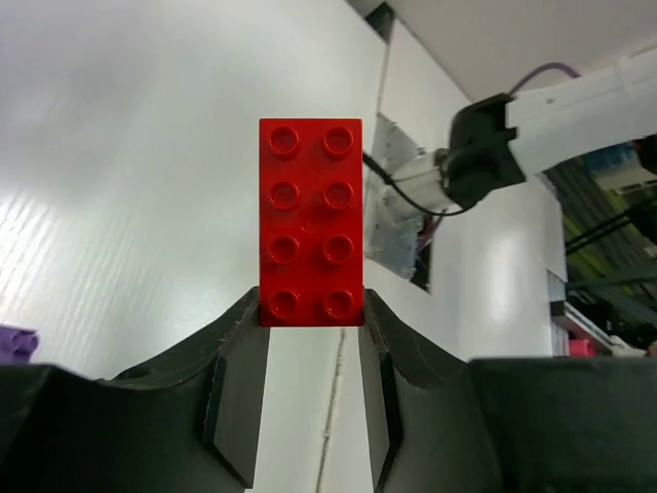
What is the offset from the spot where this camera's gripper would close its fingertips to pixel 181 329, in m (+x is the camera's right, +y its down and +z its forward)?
(-0.104, 0.042, 0.143)

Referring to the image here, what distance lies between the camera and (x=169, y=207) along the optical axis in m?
0.307

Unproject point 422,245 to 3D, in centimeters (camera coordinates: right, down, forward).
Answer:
(11.4, -0.1, 51.2)

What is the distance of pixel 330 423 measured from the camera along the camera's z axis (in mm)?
359

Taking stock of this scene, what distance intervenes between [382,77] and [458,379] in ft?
1.874

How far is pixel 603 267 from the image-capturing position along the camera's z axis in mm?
3453

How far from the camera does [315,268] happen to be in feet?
0.417

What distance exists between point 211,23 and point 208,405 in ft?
1.295

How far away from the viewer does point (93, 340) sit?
25.4 centimetres

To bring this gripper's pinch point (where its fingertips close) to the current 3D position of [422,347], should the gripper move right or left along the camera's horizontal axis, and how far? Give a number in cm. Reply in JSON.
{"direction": "right", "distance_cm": 2.7}

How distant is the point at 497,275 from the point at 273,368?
0.443 metres

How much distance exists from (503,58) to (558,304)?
0.457 metres

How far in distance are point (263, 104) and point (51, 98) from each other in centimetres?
18.0

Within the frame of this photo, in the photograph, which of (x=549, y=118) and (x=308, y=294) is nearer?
(x=308, y=294)

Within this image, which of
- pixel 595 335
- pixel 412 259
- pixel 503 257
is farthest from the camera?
pixel 595 335

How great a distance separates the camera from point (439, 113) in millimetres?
632

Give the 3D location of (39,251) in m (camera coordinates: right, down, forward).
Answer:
(-0.180, 0.003, 0.245)

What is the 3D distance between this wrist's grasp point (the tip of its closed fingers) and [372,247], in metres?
0.301

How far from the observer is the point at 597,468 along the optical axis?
1.14 inches

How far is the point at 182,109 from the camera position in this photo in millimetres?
333

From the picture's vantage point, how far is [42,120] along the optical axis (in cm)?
26.2

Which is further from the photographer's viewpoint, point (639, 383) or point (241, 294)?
point (241, 294)

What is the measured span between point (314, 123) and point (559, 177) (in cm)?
401.5

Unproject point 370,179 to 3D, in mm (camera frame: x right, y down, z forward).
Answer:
(45, -81, 482)

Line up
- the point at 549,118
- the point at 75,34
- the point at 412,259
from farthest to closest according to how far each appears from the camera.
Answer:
the point at 412,259 → the point at 549,118 → the point at 75,34

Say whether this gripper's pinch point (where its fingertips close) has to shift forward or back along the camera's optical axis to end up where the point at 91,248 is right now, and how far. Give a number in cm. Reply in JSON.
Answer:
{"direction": "forward", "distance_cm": 11.5}

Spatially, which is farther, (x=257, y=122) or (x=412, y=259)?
(x=412, y=259)
